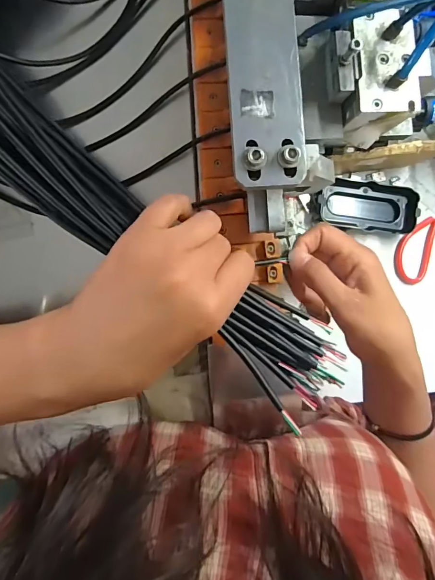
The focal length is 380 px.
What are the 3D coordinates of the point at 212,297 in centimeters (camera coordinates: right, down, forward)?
(-0.1, 0.1, 19.5)

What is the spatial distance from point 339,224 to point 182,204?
0.248 metres

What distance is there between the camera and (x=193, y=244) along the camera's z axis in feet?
0.673

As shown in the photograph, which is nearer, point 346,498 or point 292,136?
point 292,136

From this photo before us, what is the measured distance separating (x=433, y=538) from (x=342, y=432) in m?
0.072

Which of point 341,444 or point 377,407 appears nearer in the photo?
point 341,444

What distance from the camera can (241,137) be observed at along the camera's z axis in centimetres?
19.8

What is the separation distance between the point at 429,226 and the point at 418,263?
0.045 meters

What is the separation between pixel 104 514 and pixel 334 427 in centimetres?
16.0

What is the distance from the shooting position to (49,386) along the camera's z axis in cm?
19.9

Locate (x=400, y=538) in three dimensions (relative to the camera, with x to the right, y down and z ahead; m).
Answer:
(0.104, 0.133, 0.235)

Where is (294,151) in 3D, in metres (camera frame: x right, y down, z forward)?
(0.042, -0.075, 0.190)

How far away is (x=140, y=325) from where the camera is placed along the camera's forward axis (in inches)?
7.66

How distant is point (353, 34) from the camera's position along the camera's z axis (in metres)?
0.210

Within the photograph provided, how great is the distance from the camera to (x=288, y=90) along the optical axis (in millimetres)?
192

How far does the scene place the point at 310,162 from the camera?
0.199m

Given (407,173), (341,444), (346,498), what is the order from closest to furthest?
(346,498)
(341,444)
(407,173)

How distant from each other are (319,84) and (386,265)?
0.801 ft

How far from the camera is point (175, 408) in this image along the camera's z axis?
0.295 m

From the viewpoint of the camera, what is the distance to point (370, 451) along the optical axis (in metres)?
0.271

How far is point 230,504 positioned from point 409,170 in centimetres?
37.0

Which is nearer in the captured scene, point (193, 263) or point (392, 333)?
point (193, 263)

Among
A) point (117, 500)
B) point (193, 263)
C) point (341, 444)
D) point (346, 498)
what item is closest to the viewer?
point (193, 263)
